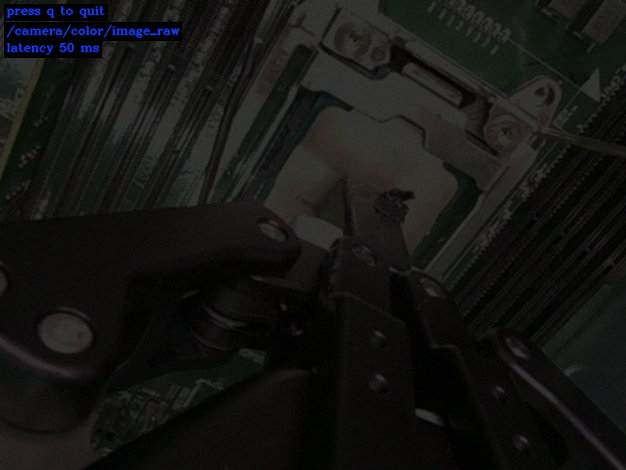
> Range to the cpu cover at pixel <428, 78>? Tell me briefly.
It's about 152 mm away.
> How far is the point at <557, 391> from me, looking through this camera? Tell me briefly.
Somewhere near 110 mm.
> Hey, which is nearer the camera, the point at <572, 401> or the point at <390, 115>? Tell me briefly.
The point at <572, 401> is the nearer one.
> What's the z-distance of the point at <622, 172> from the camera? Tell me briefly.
Its depth is about 166 mm.
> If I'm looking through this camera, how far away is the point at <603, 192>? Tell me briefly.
Estimated at 169 mm.
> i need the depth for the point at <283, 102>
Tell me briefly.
Depth: 156 mm.
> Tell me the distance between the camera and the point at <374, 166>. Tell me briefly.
It's 159 mm away.
